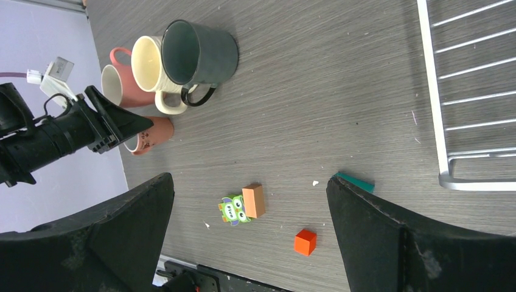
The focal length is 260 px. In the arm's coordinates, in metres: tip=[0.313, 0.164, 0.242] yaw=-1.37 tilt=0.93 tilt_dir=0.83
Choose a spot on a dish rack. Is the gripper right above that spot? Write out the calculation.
Dish rack: pixel (452, 182)
Going straight down, the gripper lands at: (366, 139)
Gap right in the picture ~ 0.092 m
Gap up in the picture ~ -0.018 m
Picture right, in the arm's axes = (cos(yaw), sin(yaw)) = (cos(-1.37), sin(-1.37)) = (0.199, -0.980)
Picture up, in the arm's axes = (-sin(yaw), cos(yaw)) = (0.980, 0.199)
Move = gap right * picture right + gap up * picture up = 0.092 * (0.199, -0.980) + (-0.018) * (0.980, 0.199) = (0.001, -0.094) m
New position = tip + move = (0.313, 0.164) + (0.001, -0.094) = (0.314, 0.070) m
Length of the move = sqrt(0.001**2 + (-0.094)**2) = 0.094 m
Lined up (within 0.02 m)? 0.094 >= 0.02, so no
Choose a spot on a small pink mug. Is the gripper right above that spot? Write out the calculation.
Small pink mug: pixel (158, 133)
Going straight down, the gripper lands at: (366, 139)
Gap right in the picture ~ -0.387 m
Gap up in the picture ~ -0.016 m (measured in the arm's xy plane; from this camera angle, the point appears above the landing spot)
Picture right, in the arm's axes = (cos(yaw), sin(yaw)) = (cos(-1.37), sin(-1.37)) = (0.199, -0.980)
Picture up, in the arm's axes = (-sin(yaw), cos(yaw)) = (0.980, 0.199)
Move = gap right * picture right + gap up * picture up = -0.387 * (0.199, -0.980) + (-0.016) * (0.980, 0.199) = (-0.093, 0.376) m
New position = tip + move = (0.313, 0.164) + (-0.093, 0.376) = (0.220, 0.540) m
Length of the move = sqrt((-0.093)**2 + 0.376**2) = 0.387 m
Lined up (within 0.02 m)? 0.387 >= 0.02, so no
